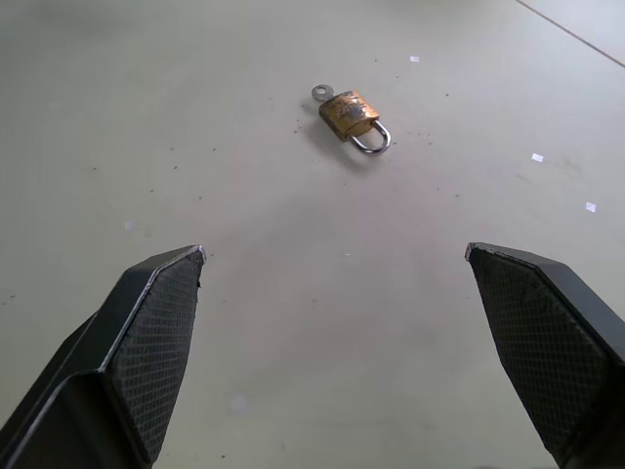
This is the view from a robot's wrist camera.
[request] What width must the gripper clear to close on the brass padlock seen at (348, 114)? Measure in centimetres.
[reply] about 2.4 cm
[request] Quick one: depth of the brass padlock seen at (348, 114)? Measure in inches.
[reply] about 8.0 in
